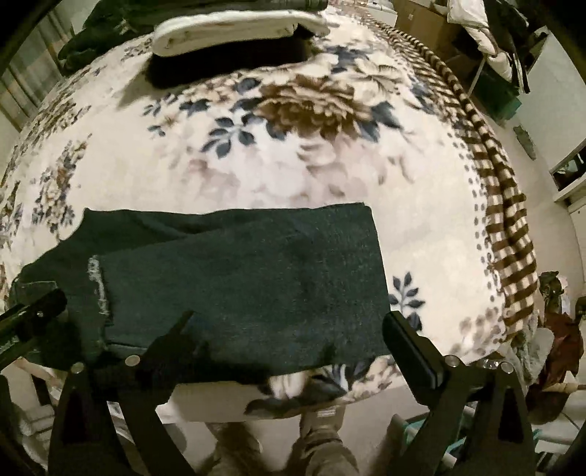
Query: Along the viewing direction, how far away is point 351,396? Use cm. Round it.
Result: It's about 18cm away.
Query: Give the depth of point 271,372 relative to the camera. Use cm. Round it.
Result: It's about 17cm away.
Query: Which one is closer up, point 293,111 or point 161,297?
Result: I'd say point 161,297.
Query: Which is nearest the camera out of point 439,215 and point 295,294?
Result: Point 295,294 is nearer the lens.
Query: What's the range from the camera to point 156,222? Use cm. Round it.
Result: Maybe 20cm.
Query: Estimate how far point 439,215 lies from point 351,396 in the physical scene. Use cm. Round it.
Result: 22cm
